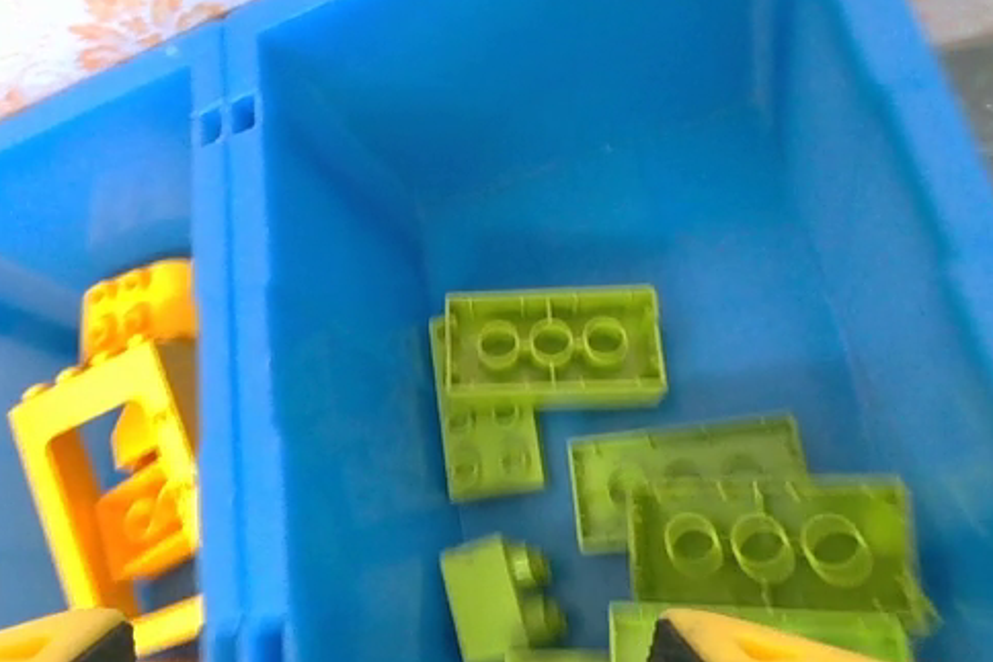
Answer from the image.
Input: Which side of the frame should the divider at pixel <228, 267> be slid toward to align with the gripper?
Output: Right
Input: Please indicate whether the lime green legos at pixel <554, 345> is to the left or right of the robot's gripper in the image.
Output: Right
